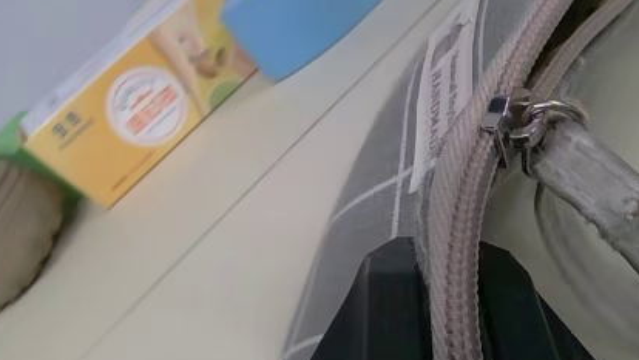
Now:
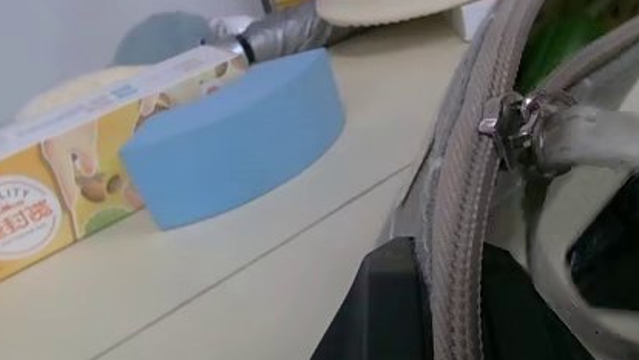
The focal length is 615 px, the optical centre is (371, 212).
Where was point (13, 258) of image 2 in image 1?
[159, 143]
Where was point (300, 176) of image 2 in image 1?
[384, 1]
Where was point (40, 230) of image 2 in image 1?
[173, 114]
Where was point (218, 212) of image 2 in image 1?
[319, 52]
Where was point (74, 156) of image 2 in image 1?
[182, 39]
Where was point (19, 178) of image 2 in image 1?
[143, 69]
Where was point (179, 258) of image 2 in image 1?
[298, 96]
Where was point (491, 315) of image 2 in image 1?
on the gripper
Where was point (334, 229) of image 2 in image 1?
[429, 25]
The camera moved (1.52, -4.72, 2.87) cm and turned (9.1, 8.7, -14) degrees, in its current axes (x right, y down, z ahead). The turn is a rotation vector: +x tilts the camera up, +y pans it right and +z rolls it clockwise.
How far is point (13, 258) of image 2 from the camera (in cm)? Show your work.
Same point in image 1: (159, 143)
Lens distortion: small
With the camera's turn undone = (159, 143) rotated by (-9.1, -8.7, 14) degrees = (65, 175)
Shift in y = 175 − 258 = -83 px
Pixels from centre = 175 − 212 = -37 px
Depth = (focal length × move down − pixels from centre × move ahead) ÷ shift = (615 × (-4.72) − (-37) × 2.87) ÷ (-83) = (-2902.8 − (-106.19)) ÷ (-83) = -2796.61 ÷ (-83) = 33.7 cm
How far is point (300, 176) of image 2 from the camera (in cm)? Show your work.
Same point in image 1: (384, 1)
Lens distortion: small
With the camera's turn undone = (384, 1) rotated by (-9.1, -8.7, 14) degrees = (330, 102)
Shift in y = 102 − 176 = -74 px
Pixels from centre = 102 − 212 = -110 px
Depth = (focal length × move down − pixels from centre × move ahead) ÷ shift = (615 × (-4.72) − (-110) × 2.87) ÷ (-74) = (-2902.8 − (-315.7)) ÷ (-74) = -2587.1 ÷ (-74) = 35.0 cm
